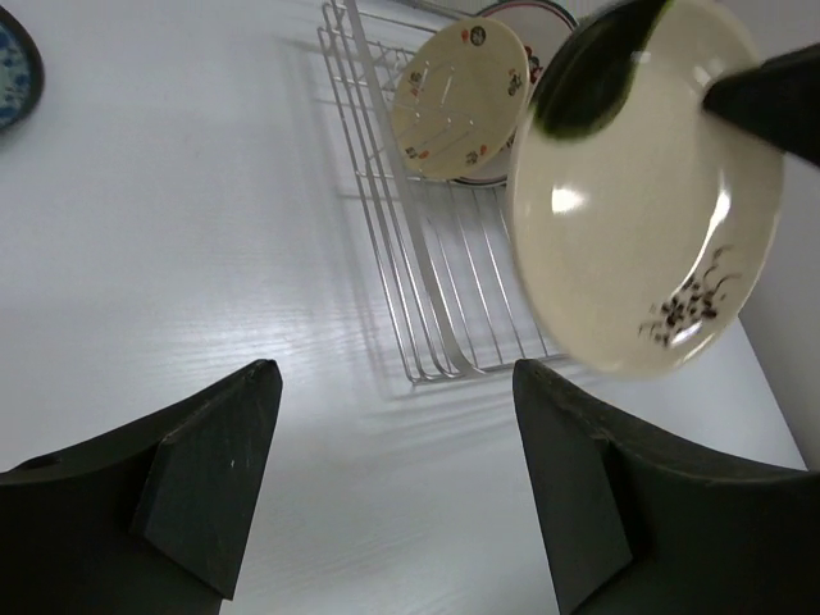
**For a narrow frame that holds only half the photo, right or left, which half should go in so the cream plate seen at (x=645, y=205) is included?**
right

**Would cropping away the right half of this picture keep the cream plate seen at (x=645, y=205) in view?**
no

